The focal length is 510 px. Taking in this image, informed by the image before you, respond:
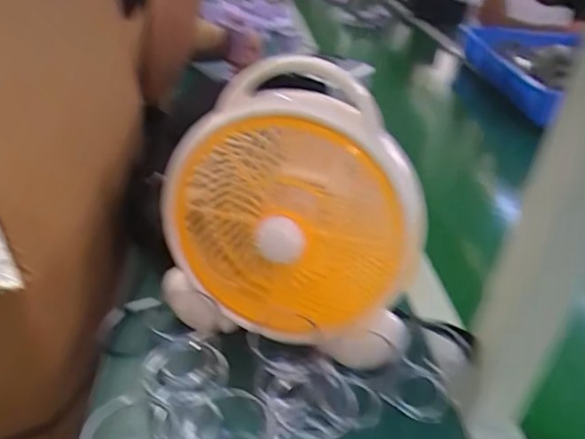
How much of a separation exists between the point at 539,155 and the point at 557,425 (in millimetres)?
590

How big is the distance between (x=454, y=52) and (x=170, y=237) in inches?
58.48

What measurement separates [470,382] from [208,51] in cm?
84.7

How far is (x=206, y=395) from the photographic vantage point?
0.42 metres

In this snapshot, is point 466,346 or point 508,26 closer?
point 466,346

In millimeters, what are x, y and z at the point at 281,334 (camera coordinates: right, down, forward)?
(-10, 102, 454)

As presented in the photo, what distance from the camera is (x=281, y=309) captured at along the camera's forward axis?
17.61 inches

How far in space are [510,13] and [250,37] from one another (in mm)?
1137

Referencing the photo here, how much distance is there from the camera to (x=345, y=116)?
372 mm

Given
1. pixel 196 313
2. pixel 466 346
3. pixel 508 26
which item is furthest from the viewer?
pixel 508 26

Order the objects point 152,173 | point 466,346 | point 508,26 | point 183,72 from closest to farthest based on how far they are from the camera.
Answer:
point 466,346 → point 152,173 → point 183,72 → point 508,26

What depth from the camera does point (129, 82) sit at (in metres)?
0.70

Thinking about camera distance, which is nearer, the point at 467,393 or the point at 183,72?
the point at 467,393

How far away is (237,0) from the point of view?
65.51 inches

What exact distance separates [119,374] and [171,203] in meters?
0.16

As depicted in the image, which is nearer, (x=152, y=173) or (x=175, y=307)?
(x=175, y=307)

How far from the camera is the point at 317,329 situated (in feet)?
1.45

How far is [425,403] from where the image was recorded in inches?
16.81

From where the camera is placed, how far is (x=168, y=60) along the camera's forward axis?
1155mm

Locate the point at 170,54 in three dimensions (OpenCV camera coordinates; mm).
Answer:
(-271, -366, 1140)

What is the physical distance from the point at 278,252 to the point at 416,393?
17.6 cm

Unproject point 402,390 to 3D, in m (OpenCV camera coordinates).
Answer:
(0.095, 0.148, 0.442)

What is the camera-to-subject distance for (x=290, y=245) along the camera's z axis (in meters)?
0.40
